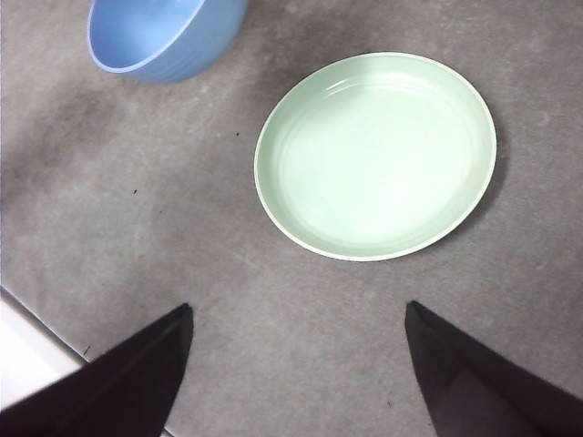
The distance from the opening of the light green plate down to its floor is 22 millimetres.
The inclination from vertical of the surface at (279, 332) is 90 deg.
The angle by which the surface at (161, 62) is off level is 75 deg.
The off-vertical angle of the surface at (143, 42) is 45 deg.
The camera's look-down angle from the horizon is 62 deg.
